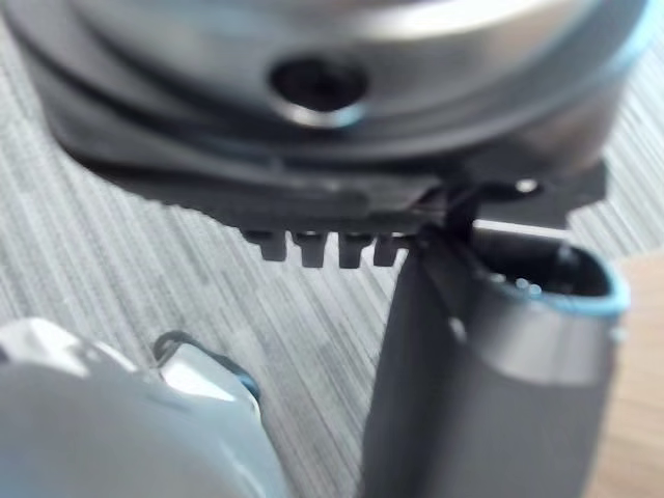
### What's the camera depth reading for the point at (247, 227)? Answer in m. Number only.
0.08

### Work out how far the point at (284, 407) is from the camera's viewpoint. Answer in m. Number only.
0.53

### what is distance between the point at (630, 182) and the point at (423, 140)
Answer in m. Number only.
1.03

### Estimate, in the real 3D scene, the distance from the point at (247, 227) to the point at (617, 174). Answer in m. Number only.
1.01

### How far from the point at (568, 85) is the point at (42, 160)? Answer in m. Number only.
0.69

